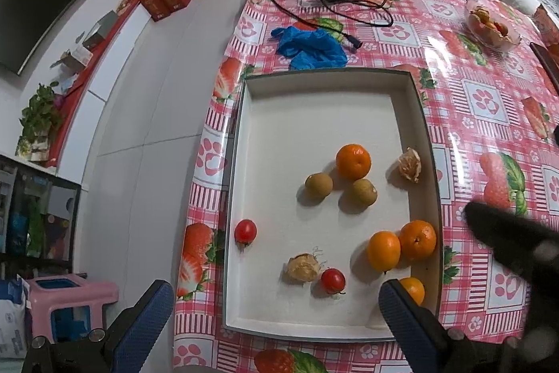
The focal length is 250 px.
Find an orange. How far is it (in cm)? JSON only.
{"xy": [354, 160], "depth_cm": 22.2}
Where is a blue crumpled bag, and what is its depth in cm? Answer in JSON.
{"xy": [308, 46], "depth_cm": 28.6}
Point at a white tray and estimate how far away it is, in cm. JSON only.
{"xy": [314, 323], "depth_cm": 22.8}
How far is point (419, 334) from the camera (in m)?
0.07
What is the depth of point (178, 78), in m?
1.10
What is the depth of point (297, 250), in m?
0.25
